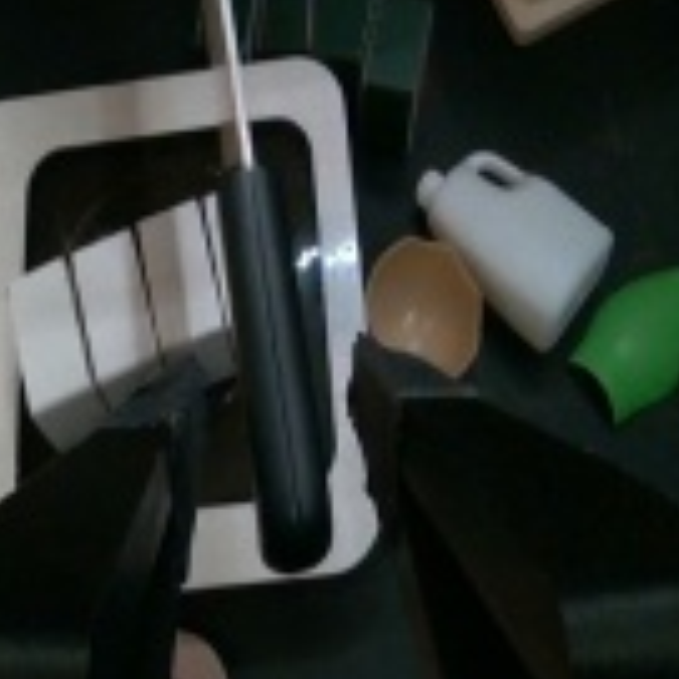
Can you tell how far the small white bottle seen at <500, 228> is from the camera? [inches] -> I'd estimate 11.9 inches.
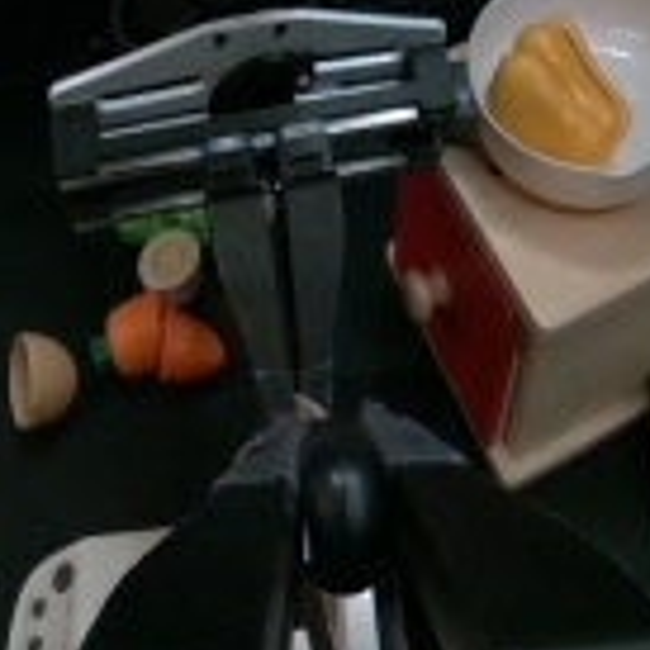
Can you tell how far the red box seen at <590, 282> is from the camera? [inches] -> I'd estimate 13.4 inches.
